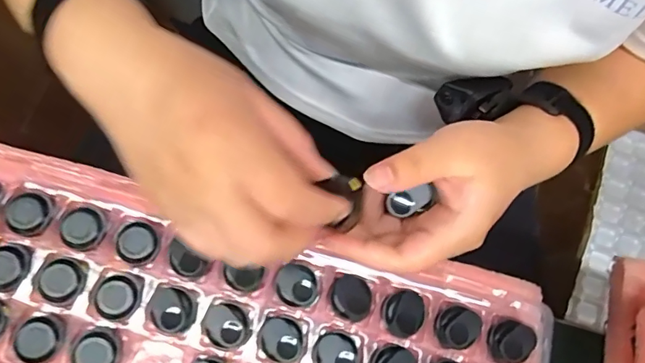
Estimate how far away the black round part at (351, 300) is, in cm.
31.3
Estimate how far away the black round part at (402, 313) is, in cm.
31.2
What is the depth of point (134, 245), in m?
0.311
